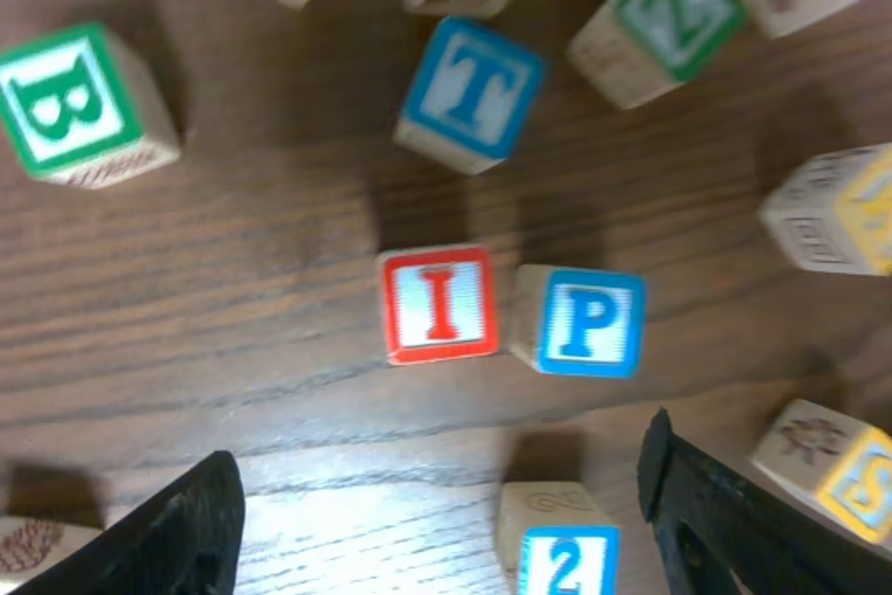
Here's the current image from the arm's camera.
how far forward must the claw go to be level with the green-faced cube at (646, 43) ~9.1 centimeters
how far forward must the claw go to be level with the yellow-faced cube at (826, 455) ~6.4 centimeters
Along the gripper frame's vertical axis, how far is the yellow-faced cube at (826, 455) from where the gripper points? 4.8 centimeters down
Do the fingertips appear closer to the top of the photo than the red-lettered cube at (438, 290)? no
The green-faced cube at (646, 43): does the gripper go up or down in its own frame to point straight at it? up
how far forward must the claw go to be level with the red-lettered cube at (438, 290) ~6.1 centimeters
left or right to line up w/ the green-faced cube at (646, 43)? right
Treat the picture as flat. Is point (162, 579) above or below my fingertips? below
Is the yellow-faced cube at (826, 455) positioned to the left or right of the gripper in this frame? right
